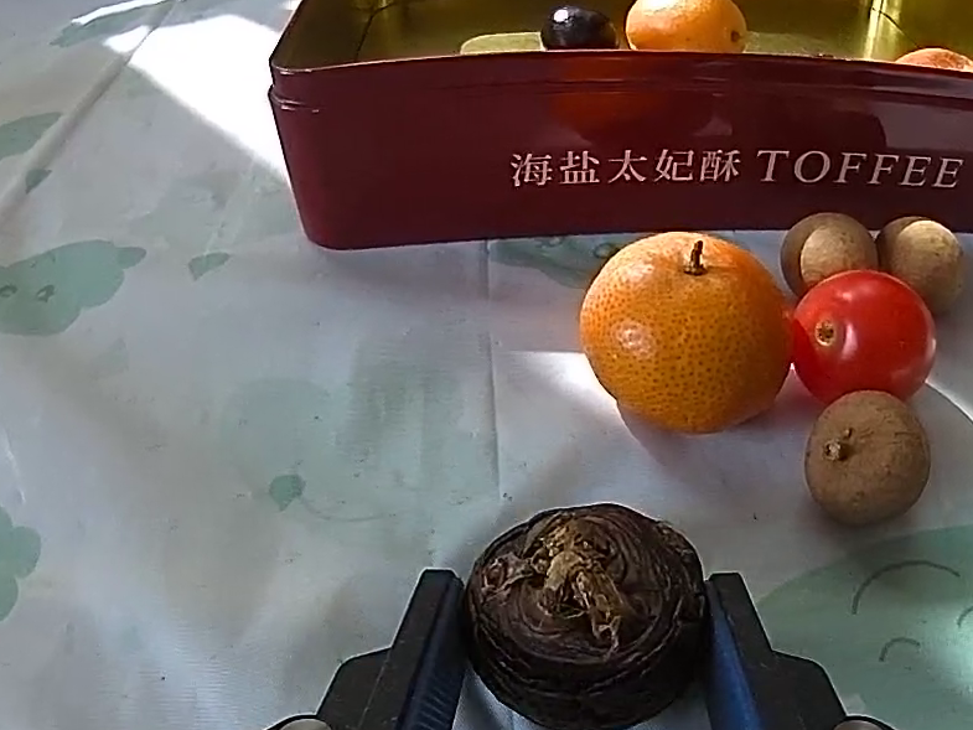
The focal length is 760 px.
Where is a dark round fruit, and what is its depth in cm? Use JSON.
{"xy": [584, 604], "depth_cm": 10.4}
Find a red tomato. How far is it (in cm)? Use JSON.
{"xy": [859, 324], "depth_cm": 14.1}
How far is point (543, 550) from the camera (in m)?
0.110
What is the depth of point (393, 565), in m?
0.133
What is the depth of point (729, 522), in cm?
14.1
